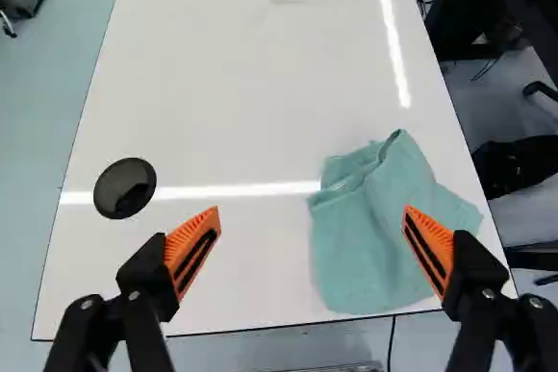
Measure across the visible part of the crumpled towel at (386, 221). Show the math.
Physical size ≈ 18.6 cm
Opposite edges: (357, 149), (419, 300)
Size in the image = √((419 − 357)² + (300 − 149)²) = 163 px
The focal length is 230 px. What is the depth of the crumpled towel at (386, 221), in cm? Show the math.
Distance from the camera = focal length × physical size ÷ size in the image = 230 × 18.6 ÷ 163 = 26.2 cm
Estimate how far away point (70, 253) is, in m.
0.297
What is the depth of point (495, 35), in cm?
133.9
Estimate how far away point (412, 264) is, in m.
0.259
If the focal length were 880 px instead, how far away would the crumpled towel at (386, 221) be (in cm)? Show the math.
Distance from the camera = focal length × physical size ÷ size in the image = 880 × 18.6 ÷ 163 = 100.4 cm
